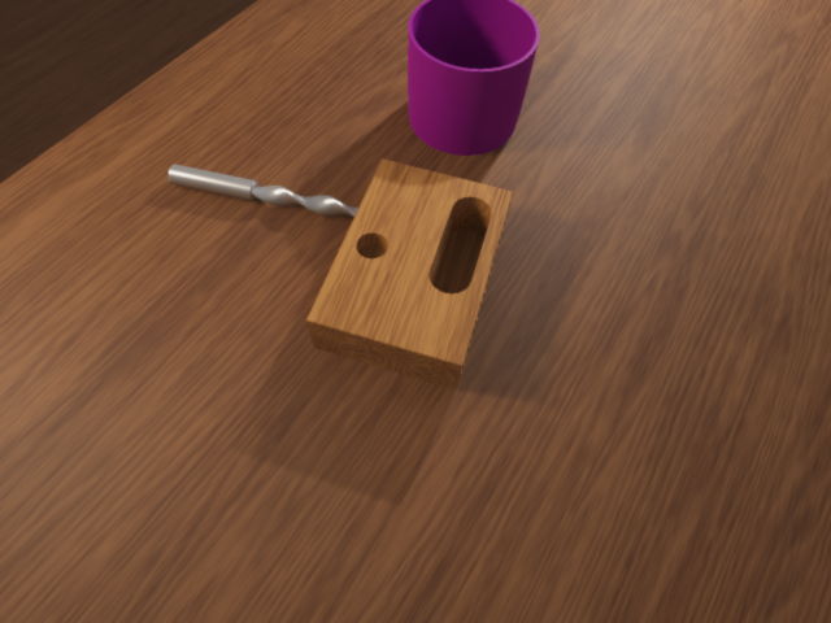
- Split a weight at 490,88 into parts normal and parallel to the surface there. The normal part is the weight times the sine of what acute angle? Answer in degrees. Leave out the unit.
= 0
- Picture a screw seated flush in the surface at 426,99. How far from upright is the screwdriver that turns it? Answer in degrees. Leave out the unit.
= 89
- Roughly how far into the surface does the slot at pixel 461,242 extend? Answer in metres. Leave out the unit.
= 0.03
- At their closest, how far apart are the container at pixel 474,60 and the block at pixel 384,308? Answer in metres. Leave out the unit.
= 0.05
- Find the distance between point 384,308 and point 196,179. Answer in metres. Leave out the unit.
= 0.15
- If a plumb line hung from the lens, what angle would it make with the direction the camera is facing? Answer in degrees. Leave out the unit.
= 30
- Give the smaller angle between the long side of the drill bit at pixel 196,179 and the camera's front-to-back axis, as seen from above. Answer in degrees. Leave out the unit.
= 80
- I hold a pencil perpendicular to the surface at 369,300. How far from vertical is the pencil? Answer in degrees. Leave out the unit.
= 0
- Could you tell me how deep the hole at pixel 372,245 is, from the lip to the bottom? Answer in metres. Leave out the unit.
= 0.01
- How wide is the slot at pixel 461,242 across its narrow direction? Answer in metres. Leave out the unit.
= 0.02
